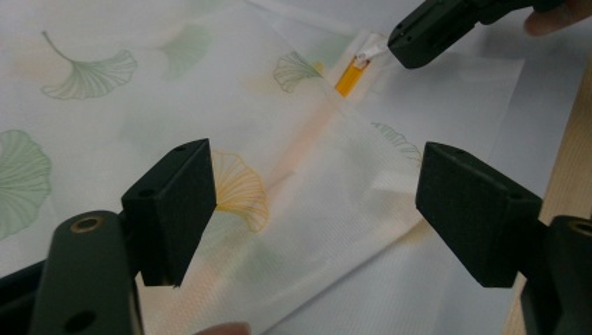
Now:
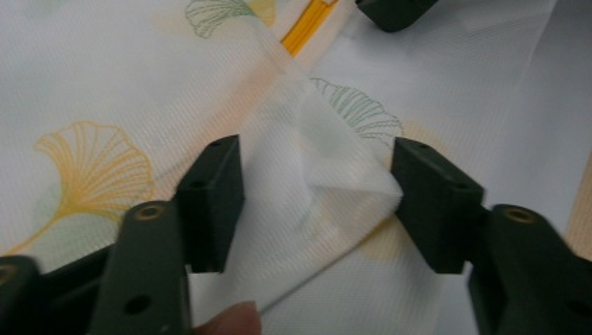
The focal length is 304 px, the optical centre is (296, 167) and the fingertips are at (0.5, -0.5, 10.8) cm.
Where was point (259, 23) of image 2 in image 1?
[323, 80]
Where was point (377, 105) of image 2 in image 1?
[401, 137]
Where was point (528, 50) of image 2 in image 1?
[506, 98]
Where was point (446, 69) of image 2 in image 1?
[448, 113]
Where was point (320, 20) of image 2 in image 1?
[355, 80]
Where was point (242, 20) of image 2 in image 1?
[313, 79]
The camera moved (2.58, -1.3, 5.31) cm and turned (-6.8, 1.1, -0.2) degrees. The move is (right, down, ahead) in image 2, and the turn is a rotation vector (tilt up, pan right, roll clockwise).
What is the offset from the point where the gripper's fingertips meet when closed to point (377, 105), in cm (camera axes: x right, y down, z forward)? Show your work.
Same point in image 1: (401, 137)
Lens distortion: small
Without the rotation = (401, 137) rotated by (6.8, -1.1, 0.2) degrees = (397, 101)
Shift in x = 397 − 377 = 20 px
Pixels from centre = 397 − 296 = 101 px
Depth = (focal length × move right − pixels from centre × move ahead) / shift = (304 × 2.58 − 101 × 5.31) / 20 = (784.32 − 536.31) / 20 = 248.01 / 20 = 12.4 cm
Right of the camera = (x − centre x) × depth / focal length = (377 − 296) × 12.4 / 304 = 3.3 cm
Down from the camera = (y − centre y) × depth / focal length = (105 − 167) × 12.4 / 304 = -2.5 cm
Offset = (right, down, depth) − fingertips = (3.3, -2.5, 12.4) − (0.5, -0.5, 10.8) = (2.8, -2.0, 1.6) cm
Between the fingers? no
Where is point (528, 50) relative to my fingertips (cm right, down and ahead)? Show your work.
Same point in image 1: (506, 98)
Lens distortion: small
Without the rotation = (506, 98) rotated by (6.8, -1.1, 0.2) degrees = (505, 61)
Shift in x = 505 − 528 = -23 px
Pixels from centre = 505 − 296 = 209 px
Depth = (focal length × move right − pixels from centre × move ahead) / shift = (304 × 2.58 − 209 × 5.31) / (-23) = (784.32 − 1109.79) / (-23) = -325.47 / (-23) = 14.2 cm
Right of the camera ≈ 11.0 cm
Down from the camera ≈ -5.5 cm
Offset = (right, down, depth) − fingertips = (11.0, -5.5, 14.2) − (0.5, -0.5, 10.8) = (10.5, -5.0, 3.4) cm
Between the fingers? no
